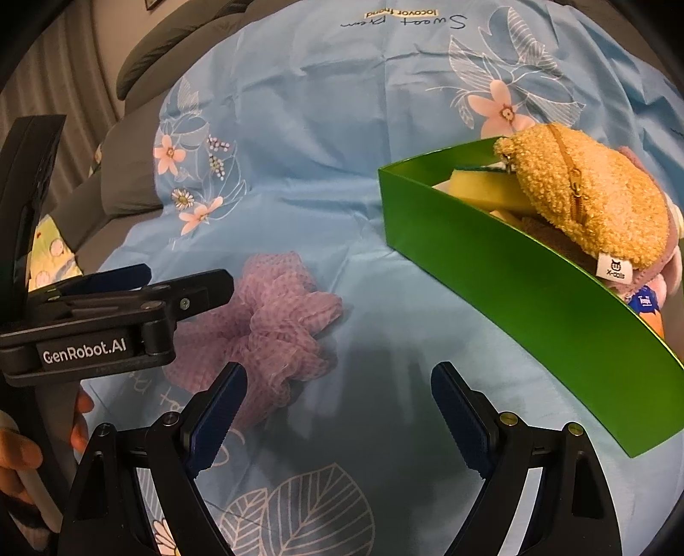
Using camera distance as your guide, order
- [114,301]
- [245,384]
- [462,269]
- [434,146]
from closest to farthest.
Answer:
1. [114,301]
2. [245,384]
3. [462,269]
4. [434,146]

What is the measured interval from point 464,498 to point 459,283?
13.6cm

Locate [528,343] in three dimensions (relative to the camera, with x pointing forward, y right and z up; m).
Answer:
(0.130, 0.116, -0.031)

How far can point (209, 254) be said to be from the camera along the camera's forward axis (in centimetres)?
30.0

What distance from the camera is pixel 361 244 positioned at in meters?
0.245

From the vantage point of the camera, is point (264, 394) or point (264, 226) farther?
point (264, 226)

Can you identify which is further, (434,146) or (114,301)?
(434,146)

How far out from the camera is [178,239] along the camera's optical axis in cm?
33.9

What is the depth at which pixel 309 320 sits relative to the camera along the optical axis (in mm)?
149

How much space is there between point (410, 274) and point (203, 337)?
0.159 m

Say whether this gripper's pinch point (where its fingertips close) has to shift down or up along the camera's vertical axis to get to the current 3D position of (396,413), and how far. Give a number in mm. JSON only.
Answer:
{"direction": "down", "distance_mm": 29}

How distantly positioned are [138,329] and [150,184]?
616 mm

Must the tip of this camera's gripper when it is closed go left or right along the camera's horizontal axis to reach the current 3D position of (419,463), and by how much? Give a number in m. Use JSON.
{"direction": "right", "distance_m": 0.039}

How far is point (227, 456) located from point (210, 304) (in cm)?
9.1

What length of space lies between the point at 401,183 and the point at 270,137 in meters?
0.297

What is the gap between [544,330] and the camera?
0.374 feet

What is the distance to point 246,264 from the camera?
0.622 ft

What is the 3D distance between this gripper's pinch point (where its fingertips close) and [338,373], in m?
0.028

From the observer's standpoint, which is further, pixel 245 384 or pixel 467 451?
pixel 245 384

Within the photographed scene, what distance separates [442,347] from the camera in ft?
0.500

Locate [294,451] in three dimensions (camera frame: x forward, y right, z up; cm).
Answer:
(12.3, -2.4, -8.7)

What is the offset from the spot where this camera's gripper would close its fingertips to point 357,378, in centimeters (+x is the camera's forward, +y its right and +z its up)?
(2.0, 0.9, -1.4)

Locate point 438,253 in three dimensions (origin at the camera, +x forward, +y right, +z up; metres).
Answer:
(0.175, 0.069, 0.027)

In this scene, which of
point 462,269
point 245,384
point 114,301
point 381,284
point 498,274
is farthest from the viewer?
point 381,284

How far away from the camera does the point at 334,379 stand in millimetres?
152

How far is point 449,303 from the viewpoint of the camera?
0.174 metres

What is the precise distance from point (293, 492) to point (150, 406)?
13.6cm
